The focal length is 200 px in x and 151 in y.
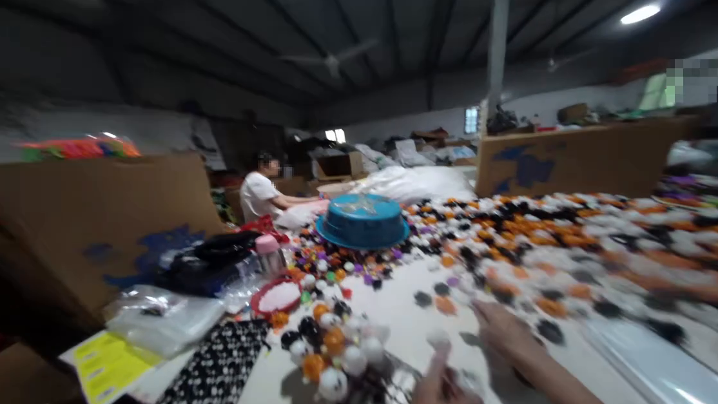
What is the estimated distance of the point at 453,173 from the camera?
1.259m

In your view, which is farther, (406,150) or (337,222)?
(406,150)

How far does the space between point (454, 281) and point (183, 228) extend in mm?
939

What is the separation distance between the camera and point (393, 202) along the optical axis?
871mm

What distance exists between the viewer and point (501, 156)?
114.2cm

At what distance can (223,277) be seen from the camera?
0.614m

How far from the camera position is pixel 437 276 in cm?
65.6

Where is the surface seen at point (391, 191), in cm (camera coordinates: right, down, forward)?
(17.7, -8.3, 117.4)

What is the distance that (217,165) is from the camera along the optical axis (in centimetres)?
469.3

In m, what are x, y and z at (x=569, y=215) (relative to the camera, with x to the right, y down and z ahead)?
(0.754, 0.060, 0.800)

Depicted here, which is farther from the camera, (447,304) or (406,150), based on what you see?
(406,150)

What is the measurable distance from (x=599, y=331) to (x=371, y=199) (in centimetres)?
68.3

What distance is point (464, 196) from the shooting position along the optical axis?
1030 mm

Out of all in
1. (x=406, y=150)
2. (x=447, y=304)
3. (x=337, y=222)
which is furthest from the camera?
(x=406, y=150)

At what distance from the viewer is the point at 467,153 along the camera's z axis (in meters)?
3.345

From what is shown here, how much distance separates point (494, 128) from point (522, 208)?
5.877 ft

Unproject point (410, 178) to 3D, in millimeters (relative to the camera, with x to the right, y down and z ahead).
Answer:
(307, -193, 1276)

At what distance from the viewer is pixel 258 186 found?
1358 millimetres

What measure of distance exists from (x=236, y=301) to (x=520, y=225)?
1025 mm

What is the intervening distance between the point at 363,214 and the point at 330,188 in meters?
1.081

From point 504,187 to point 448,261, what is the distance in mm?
851

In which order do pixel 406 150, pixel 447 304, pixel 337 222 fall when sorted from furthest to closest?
pixel 406 150 > pixel 337 222 > pixel 447 304
